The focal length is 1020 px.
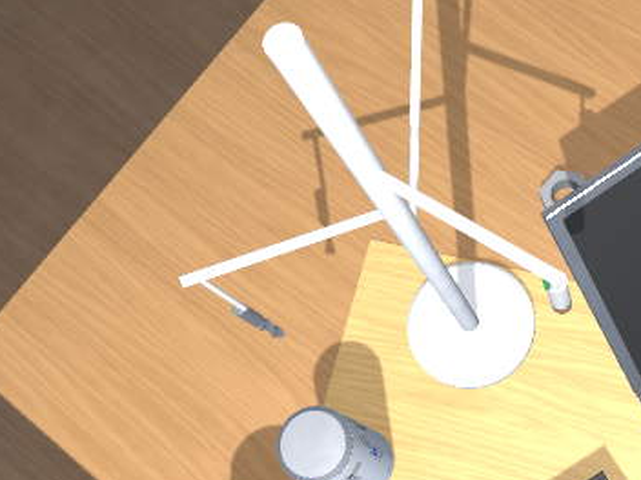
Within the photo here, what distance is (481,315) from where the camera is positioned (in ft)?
2.65

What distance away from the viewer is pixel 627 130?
83.5 cm

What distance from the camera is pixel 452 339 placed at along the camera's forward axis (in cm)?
80.8

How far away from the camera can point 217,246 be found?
0.91 meters

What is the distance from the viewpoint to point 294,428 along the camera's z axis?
0.70 metres

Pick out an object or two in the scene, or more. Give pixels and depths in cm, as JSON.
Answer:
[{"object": "can", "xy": [334, 451], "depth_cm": 68.5}]

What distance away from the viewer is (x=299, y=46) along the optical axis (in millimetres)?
385

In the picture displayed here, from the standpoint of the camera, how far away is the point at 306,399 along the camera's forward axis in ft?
2.77
